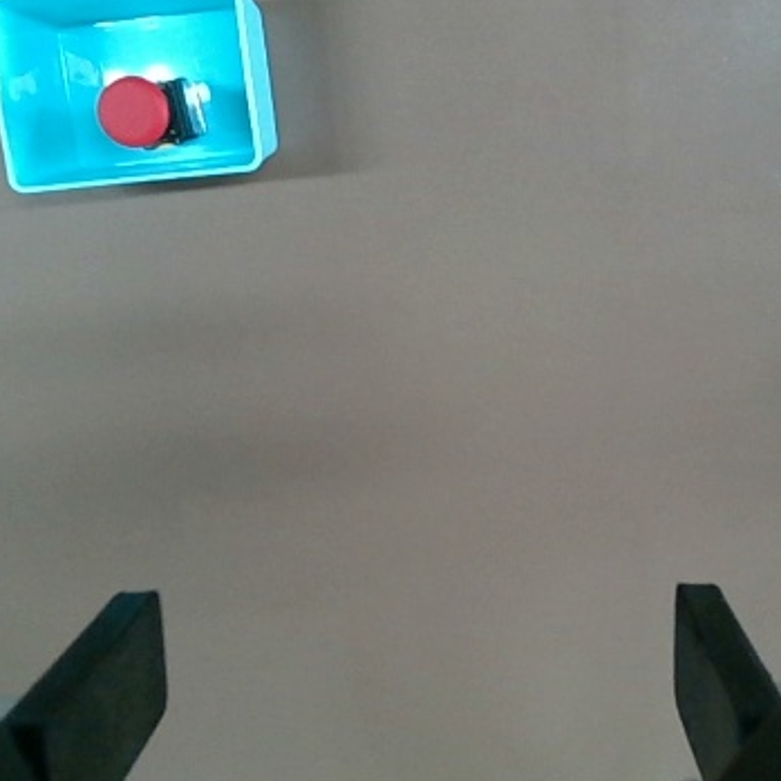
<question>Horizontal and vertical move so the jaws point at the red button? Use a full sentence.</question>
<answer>Pointing the fingers straight at the red button calls for a shift of 17.6 centimetres left and 12.5 centimetres up.</answer>
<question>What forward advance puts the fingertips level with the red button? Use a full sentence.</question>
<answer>Only counting the approach direction, the red button is forward of the fingertip plane by 31.7 centimetres.</answer>
